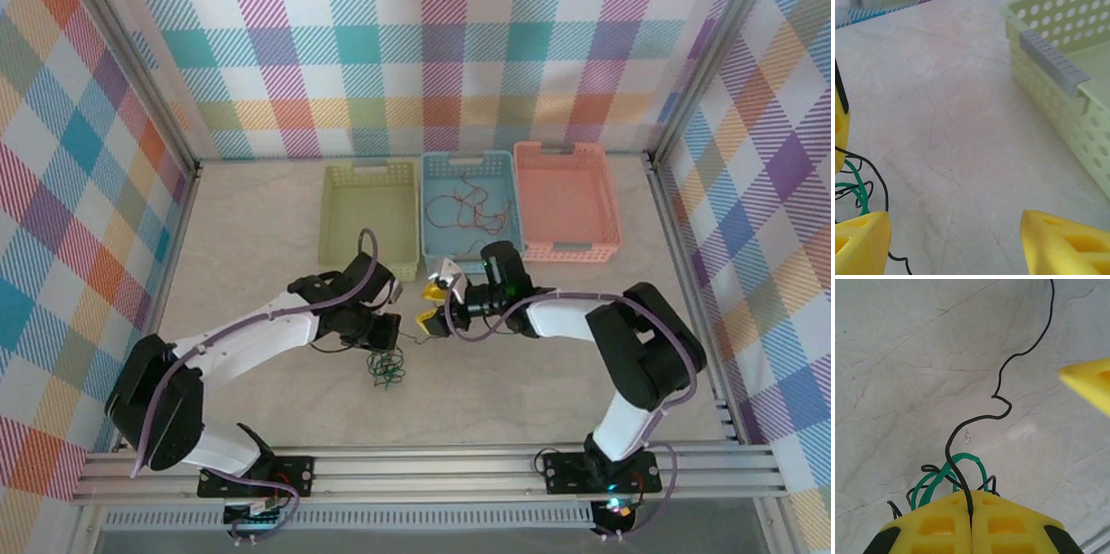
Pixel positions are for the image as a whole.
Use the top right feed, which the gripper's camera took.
the light green perforated plastic basket at <1091, 132> offset above or below gripper aim (wrist camera) - up 0.7 centimetres
the light green perforated plastic basket at <1091, 132> sideways correction - right 9.7 centimetres
the light green perforated plastic basket at <1091, 132> depth value - 15.7 centimetres
